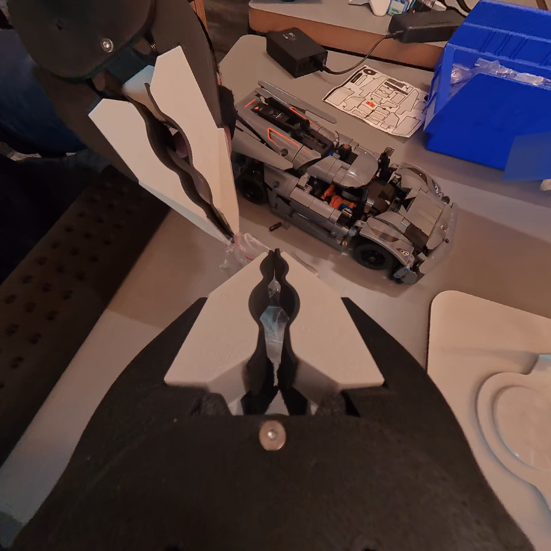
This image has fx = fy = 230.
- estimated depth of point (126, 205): 10.5 in
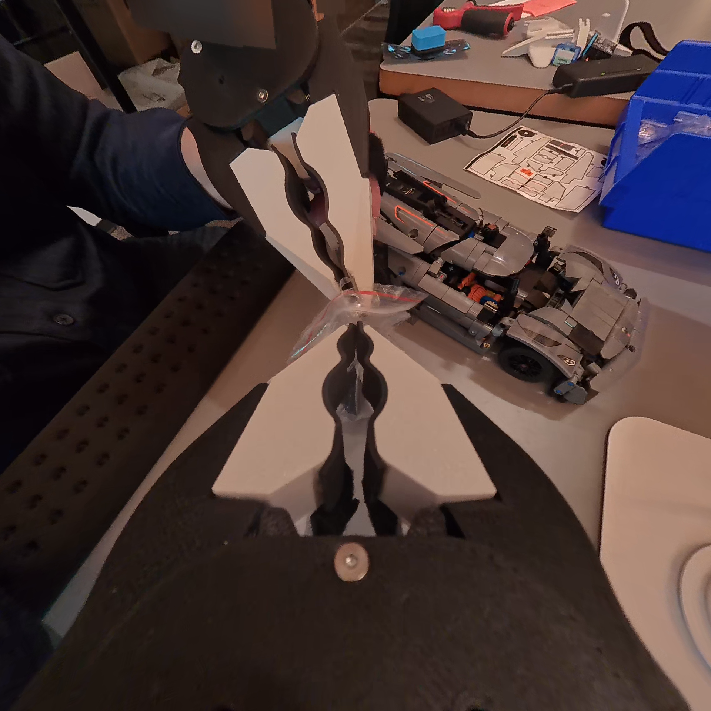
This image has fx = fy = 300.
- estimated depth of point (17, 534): 8.2 in
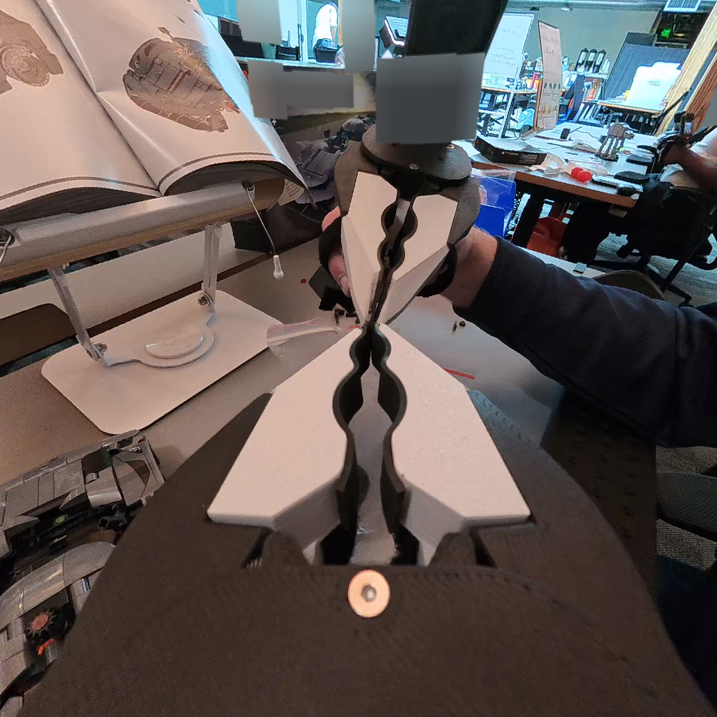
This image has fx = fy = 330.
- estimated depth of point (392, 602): 1.9 in
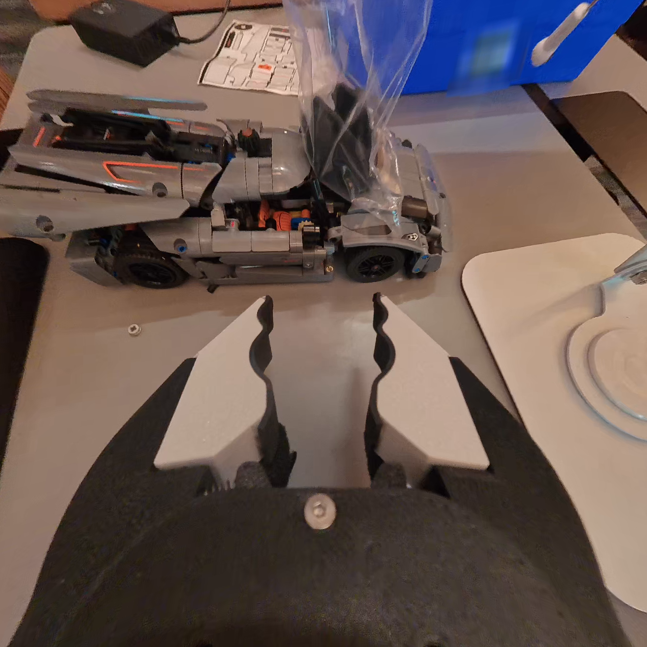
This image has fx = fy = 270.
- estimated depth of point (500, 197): 10.0 in
